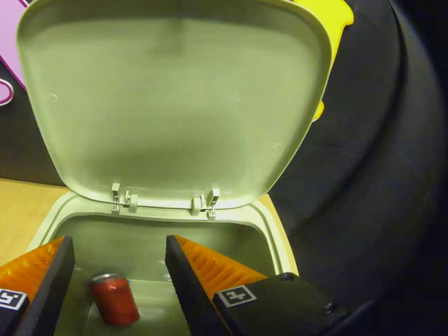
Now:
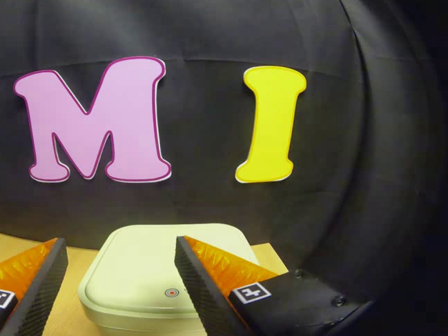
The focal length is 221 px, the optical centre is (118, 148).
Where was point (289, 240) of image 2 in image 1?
[291, 195]
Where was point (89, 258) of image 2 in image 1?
[54, 198]
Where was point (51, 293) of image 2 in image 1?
on the gripper
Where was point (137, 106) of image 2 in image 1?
out of view
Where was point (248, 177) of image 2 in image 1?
hidden
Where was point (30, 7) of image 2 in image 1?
out of view
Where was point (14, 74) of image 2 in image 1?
out of view
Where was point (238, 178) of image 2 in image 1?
hidden
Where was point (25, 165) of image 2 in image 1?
out of view
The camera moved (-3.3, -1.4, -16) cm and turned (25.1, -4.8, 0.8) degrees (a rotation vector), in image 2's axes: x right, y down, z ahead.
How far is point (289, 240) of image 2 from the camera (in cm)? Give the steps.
Same point in image 1: (291, 195)
Lens distortion: too large to triangulate
Depth by eye ≈ 49.3 cm
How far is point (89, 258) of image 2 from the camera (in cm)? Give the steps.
Same point in image 1: (54, 198)
Lens distortion: too large to triangulate
Depth by eye ≈ 60.9 cm
